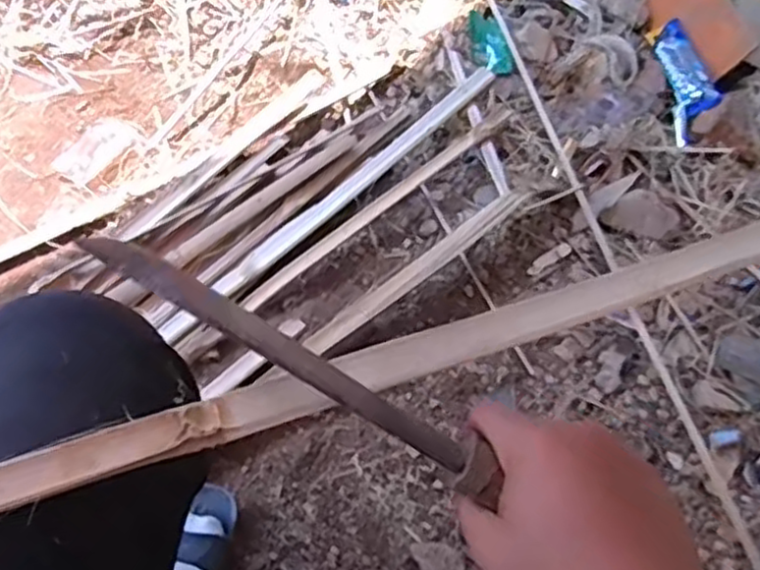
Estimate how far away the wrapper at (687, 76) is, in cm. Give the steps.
Opposite edges: (660, 30), (688, 144)
Actual size ≈ 16.1 cm
Size in pixels = √((688 − 660)² + (144 − 30)²) = 117 px
Focal length ≈ 730 px
Distance from the camera = focal length × actual size / size in pixels = 730 × 16.1 / 117 = 100.5 cm
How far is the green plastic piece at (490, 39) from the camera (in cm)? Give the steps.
Opposite edges: (472, 10), (501, 76)
Actual size ≈ 10.6 cm
Size in pixels = √((501 − 472)² + (76 − 10)²) = 72 px
Distance from the camera = focal length × actual size / size in pixels = 730 × 10.6 / 72 = 107.5 cm
